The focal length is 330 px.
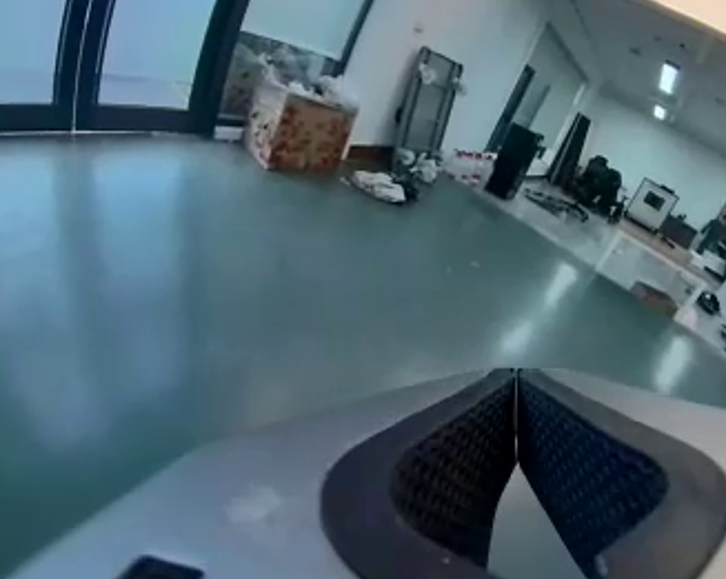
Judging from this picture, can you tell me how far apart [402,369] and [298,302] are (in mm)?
471

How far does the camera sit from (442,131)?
3.009m

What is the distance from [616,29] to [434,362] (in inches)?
190.75

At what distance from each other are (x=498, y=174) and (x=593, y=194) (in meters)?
2.508

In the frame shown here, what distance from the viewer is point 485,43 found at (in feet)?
8.759

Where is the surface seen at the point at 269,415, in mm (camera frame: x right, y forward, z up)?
(-275, 1034, -357)

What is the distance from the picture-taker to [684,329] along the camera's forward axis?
2.049m

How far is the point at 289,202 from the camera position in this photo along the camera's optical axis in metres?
1.961

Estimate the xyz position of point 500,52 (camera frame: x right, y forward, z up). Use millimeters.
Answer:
(1326, 2906, 2631)

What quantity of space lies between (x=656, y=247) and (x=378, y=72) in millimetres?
2946

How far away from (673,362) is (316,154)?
112.46 inches

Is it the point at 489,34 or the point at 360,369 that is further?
the point at 489,34

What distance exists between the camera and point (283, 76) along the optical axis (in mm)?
2251

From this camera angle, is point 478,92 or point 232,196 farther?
point 478,92

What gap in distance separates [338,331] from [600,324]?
164.8cm

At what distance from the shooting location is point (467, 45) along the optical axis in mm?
2569

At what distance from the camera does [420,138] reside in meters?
2.894

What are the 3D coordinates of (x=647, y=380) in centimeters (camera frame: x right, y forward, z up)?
(149.0, 144.4, -61.9)

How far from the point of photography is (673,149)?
4.430 m

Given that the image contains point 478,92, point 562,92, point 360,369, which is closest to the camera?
point 360,369

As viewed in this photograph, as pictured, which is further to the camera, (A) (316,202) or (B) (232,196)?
(A) (316,202)

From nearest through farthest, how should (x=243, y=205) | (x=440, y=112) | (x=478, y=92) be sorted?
(x=243, y=205) < (x=440, y=112) < (x=478, y=92)

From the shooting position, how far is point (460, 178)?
374.9 cm
